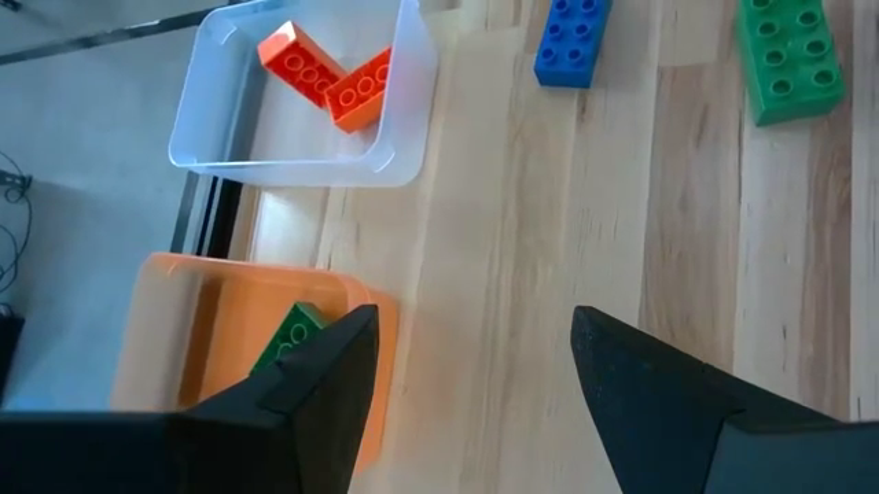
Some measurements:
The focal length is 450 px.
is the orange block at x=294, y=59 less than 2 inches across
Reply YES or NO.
YES.
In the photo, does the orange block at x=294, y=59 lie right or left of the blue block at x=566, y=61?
Left.
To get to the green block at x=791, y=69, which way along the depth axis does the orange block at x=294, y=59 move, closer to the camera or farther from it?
Closer.
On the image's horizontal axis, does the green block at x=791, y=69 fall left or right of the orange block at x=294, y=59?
Right.
